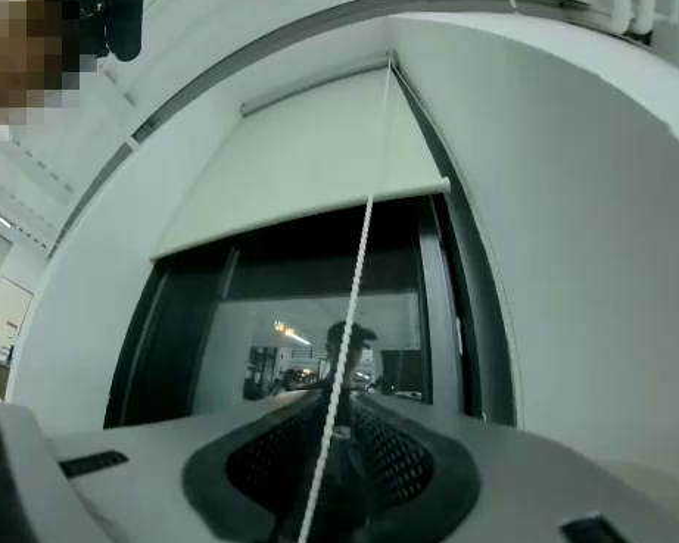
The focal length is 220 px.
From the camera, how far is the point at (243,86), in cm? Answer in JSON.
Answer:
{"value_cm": 84.7}
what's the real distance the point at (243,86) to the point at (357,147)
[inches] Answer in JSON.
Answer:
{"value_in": 35.8}
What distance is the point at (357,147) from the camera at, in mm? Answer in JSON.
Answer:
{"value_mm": 438}
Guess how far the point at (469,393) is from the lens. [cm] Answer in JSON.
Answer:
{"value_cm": 22.0}
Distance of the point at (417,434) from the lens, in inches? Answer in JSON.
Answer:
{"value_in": 2.4}
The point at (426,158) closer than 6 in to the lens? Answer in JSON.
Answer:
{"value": false}
